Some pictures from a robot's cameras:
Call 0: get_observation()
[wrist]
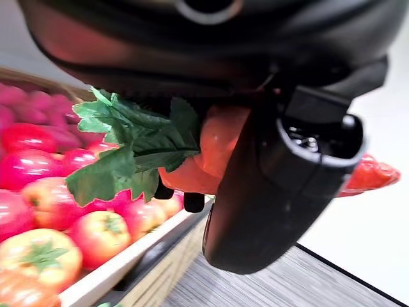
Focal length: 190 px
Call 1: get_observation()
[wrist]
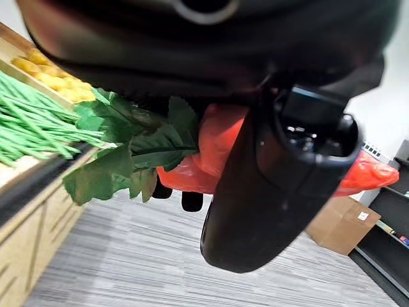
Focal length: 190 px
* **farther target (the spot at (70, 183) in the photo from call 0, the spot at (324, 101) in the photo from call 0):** The spot at (70, 183) in the photo from call 0
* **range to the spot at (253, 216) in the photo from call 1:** 69 millimetres
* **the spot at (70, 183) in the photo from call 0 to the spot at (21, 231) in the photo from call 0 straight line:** 180 millimetres
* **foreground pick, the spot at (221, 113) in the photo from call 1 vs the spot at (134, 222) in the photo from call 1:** The spot at (221, 113) in the photo from call 1
